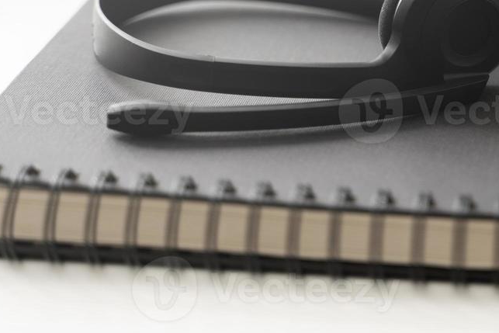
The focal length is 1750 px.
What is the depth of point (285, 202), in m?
0.542
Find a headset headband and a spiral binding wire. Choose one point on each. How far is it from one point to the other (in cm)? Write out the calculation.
Headset headband: pixel (230, 69), depth: about 58.2 cm
Spiral binding wire: pixel (422, 216), depth: about 54.1 cm
Difference in the image plane: about 7.7 cm
Depth difference = 58.2 - 54.1 = 4.1 cm
Distance = sqrt(difference in the image plane^2 + depth difference^2) = sqrt(7.7^2 + 4.1^2) = 8.7 cm
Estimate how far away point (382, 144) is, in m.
0.571
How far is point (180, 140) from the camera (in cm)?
56.9
